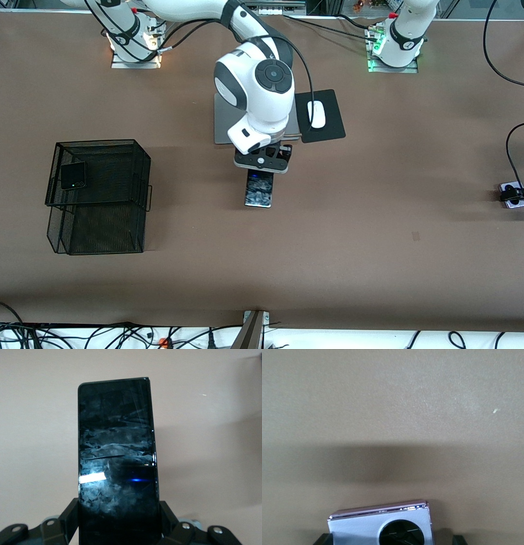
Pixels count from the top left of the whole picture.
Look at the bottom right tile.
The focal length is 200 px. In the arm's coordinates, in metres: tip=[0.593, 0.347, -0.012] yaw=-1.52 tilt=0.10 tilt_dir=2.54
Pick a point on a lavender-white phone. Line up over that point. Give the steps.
Lavender-white phone: at (358, 544)
Where the gripper would land: (393, 539)
Offset right in the image ≈ -0.023 m
Offset up in the image ≈ 0.008 m, ignoring height (the point only appears below the landing spot because of the viewpoint)
Image right, in the arm's axes = (cos(yaw), sin(yaw)) = (cos(-1.52), sin(-1.52)) = (0.051, -0.999)
Image up, in the arm's axes = (-sin(yaw), cos(yaw)) = (0.999, 0.051)
Move = offset right · image right + offset up · image up = -0.023 · (0.051, -0.999) + 0.008 · (0.999, 0.051) = (0.007, 0.023) m
New position = tip + move = (0.593, 0.347) + (0.007, 0.023) = (0.600, 0.370) m
Length of the move = √(0.007² + 0.023²) = 0.024 m
Lined up to begin with (within 0.02 m)? 0.024 ≥ 0.02, so no
